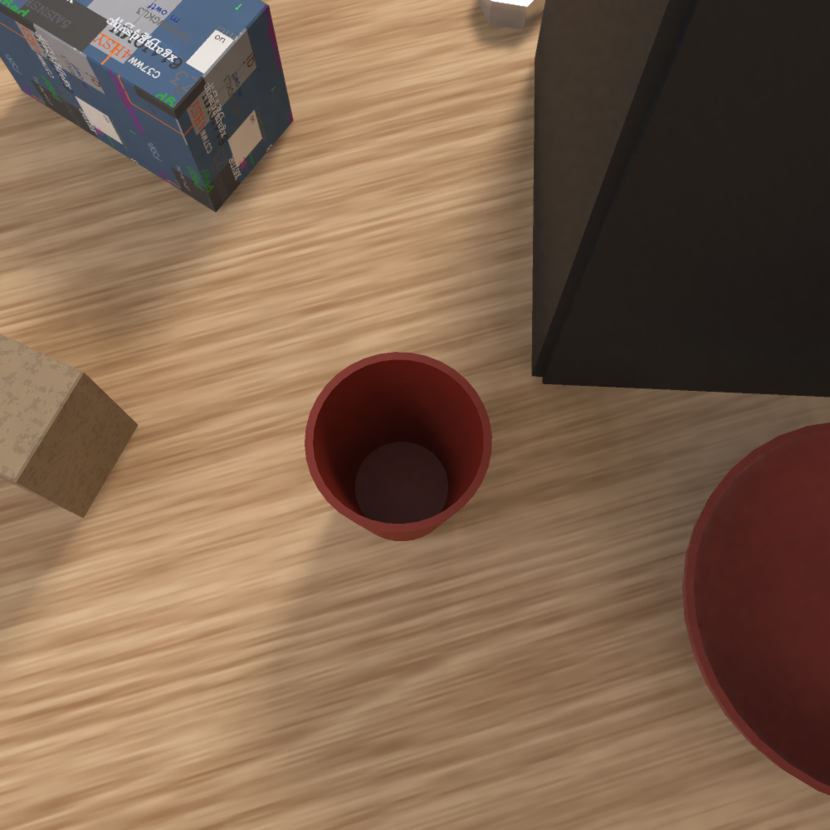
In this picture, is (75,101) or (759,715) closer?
(759,715)

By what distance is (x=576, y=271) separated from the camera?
30.6 cm

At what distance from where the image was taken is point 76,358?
0.409m

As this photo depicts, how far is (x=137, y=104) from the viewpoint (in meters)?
0.374

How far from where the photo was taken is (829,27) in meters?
0.187

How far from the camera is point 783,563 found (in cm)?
37.7

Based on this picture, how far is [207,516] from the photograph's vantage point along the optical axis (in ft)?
1.270

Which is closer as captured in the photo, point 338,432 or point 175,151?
point 338,432

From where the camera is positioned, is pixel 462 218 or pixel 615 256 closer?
pixel 615 256

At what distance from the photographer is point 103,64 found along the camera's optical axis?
363 mm

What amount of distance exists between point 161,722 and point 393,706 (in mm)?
95

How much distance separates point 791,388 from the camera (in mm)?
395

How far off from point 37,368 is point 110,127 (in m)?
0.146

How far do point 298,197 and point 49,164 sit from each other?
0.127 m

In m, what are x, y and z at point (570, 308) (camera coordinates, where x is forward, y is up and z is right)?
(0.332, 0.040, 0.059)

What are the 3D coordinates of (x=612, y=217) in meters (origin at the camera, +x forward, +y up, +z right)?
(0.263, 0.059, 0.059)

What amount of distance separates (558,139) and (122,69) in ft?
0.592

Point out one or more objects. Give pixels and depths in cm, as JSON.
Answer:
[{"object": "cup", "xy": [398, 444], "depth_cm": 39.3}]
